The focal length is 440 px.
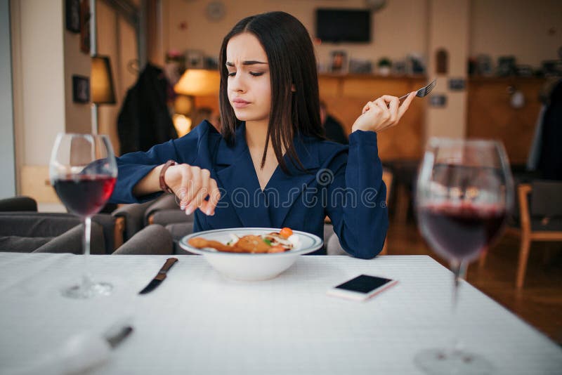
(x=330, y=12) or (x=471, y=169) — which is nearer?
(x=471, y=169)

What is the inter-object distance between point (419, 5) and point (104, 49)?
527 centimetres

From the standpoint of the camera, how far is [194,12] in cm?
718

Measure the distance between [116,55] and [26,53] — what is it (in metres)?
2.20

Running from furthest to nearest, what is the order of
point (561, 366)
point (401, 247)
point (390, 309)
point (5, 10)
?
point (401, 247) → point (5, 10) → point (390, 309) → point (561, 366)

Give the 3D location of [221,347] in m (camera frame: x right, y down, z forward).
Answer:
(-0.07, 0.18, 0.50)

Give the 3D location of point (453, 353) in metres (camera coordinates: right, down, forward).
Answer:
(0.19, 0.18, 0.48)

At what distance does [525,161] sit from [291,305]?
26.6ft

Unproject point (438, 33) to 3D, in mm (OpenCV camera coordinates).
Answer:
(2568, -2511, 7137)

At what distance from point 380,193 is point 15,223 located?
1.38 meters

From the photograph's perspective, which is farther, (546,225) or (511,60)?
(511,60)

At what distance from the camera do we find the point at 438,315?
2.00 feet

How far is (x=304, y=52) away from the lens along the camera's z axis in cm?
130

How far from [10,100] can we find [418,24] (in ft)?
21.3

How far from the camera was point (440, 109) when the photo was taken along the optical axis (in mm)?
7234

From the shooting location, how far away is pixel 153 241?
1.48 meters

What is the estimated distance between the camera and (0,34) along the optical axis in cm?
280

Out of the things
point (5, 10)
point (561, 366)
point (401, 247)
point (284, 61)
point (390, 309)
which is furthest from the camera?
point (401, 247)

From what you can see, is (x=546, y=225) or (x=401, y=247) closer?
(x=546, y=225)

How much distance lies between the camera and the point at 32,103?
9.52 ft

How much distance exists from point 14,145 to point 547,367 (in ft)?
10.4

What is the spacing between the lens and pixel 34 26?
286 centimetres

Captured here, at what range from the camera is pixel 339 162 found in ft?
4.39
